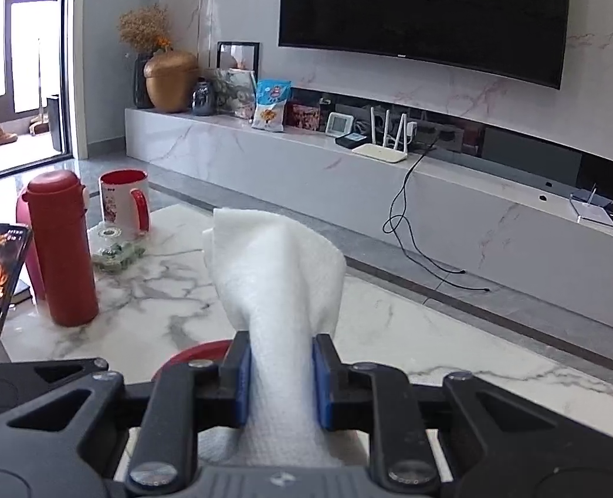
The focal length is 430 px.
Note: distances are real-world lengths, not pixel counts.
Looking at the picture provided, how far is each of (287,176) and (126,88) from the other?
142.8 centimetres

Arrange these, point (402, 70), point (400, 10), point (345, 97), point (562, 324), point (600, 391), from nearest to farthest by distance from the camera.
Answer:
point (600, 391), point (562, 324), point (400, 10), point (402, 70), point (345, 97)

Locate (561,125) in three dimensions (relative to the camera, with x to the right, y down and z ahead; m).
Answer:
(0.944, -0.446, 1.382)

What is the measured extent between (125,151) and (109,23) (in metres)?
0.86

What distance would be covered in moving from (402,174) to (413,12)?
63.4cm

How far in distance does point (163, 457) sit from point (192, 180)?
2286mm

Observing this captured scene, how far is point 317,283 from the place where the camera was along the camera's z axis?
6.18 inches

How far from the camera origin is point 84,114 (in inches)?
93.59

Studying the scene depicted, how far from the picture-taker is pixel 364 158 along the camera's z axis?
1.62m

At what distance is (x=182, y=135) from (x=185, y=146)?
60 mm

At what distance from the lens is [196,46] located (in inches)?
90.25

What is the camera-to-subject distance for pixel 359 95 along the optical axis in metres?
1.83

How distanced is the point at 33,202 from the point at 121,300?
18.5cm

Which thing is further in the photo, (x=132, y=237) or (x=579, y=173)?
(x=579, y=173)

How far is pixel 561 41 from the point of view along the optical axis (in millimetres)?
1191

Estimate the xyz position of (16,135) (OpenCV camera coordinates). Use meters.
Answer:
(-2.204, -0.868, 2.752)

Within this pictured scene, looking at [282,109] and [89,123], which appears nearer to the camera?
[282,109]

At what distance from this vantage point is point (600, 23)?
114.4 cm

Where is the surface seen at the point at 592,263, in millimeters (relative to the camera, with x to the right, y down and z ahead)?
(947, 52, 1231)

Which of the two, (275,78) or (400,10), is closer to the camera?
(400,10)

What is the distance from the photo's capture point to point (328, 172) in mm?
1739

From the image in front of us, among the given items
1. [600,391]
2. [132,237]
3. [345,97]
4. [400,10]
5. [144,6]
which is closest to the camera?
[600,391]

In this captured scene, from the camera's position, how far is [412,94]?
66.60 inches
